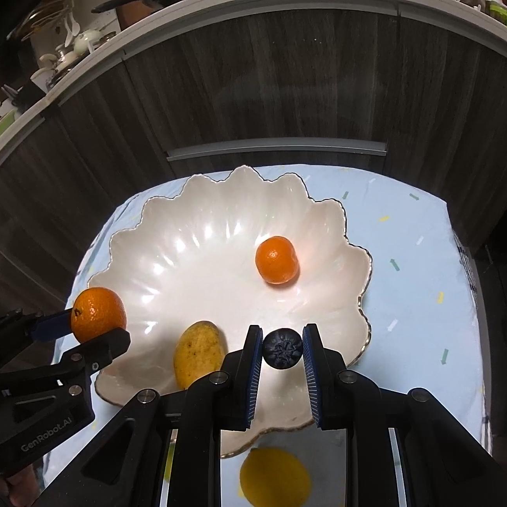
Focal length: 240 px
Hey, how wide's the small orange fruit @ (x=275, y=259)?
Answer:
about 1.5 inches
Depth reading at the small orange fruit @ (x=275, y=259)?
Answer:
about 8.7 inches
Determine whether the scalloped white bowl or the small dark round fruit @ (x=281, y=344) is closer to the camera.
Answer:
the small dark round fruit
